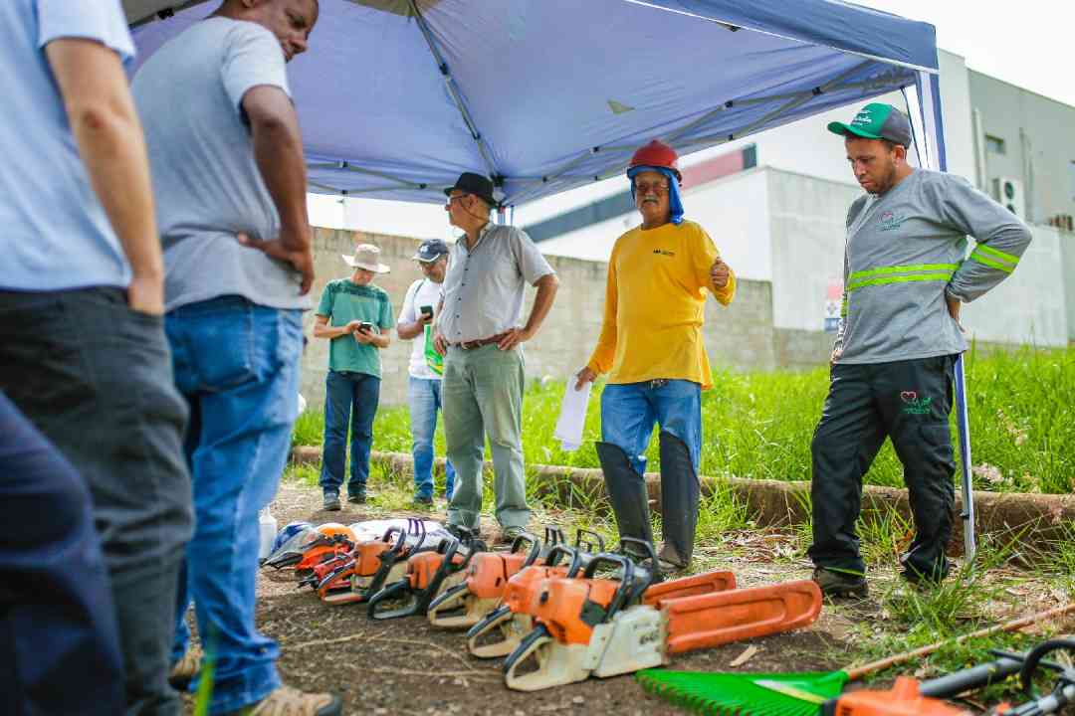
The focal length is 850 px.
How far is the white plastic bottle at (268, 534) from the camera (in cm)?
410.2
